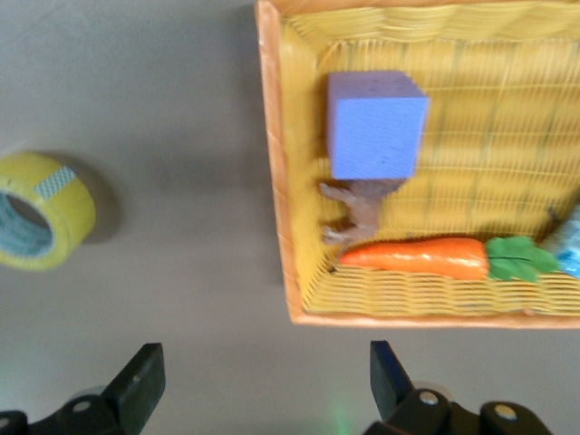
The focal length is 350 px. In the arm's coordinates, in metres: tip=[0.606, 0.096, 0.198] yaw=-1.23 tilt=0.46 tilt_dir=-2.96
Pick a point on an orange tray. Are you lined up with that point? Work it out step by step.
Orange tray: at (276, 181)
Where the gripper would land: (288, 206)
Error right in the image ≈ -0.008 m
Error up in the image ≈ 0.022 m
Image right, in the arm's axes = (cos(yaw), sin(yaw)) = (cos(-1.23), sin(-1.23)) = (0.334, -0.942)
Image up, in the arm's axes = (-sin(yaw), cos(yaw)) = (0.942, 0.334)
Move = error right · image right + error up · image up = -0.008 · (0.334, -0.942) + 0.022 · (0.942, 0.334) = (0.018, 0.015) m
New position = tip + move = (0.606, 0.096) + (0.018, 0.015) = (0.624, 0.111) m
Distance to move = √(0.018² + 0.015²) = 0.023 m
Lined up (within 0.02 m)? 0.023 ≥ 0.02, so no
